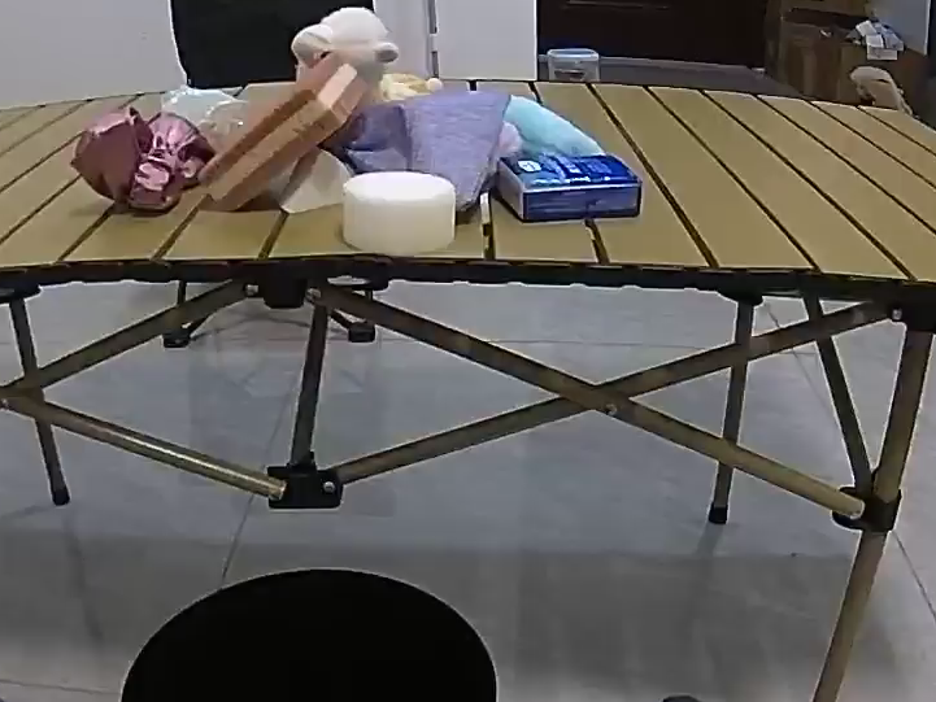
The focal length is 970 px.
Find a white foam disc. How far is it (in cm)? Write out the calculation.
Position in the image: (400, 212)
Edge pixels: (342, 213), (455, 213)
Span in the image = 455 - 342 = 113 px
Actual span ≈ 5.9 cm
Distance = focal length × actual span / span in the image = 970 × 5.9 / 113 = 50.6 cm
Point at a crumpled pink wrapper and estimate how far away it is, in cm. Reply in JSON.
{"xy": [144, 160], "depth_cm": 56.3}
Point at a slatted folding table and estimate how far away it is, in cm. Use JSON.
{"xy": [852, 203], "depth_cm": 56.9}
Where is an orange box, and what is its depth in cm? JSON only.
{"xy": [287, 140], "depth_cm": 53.1}
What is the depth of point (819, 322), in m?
0.540
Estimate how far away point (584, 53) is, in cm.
203.2
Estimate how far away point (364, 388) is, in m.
1.414
